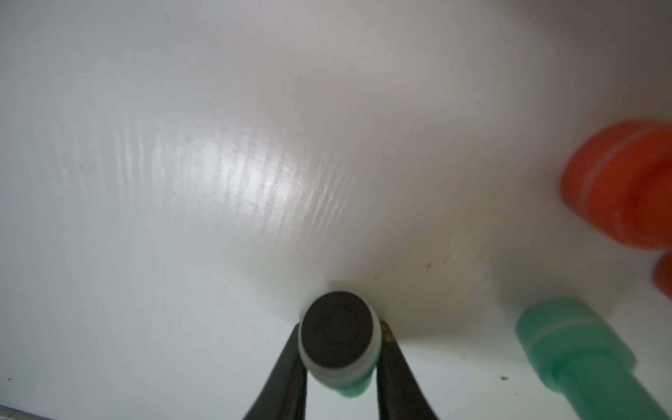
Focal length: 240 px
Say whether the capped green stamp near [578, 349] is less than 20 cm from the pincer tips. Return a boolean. True
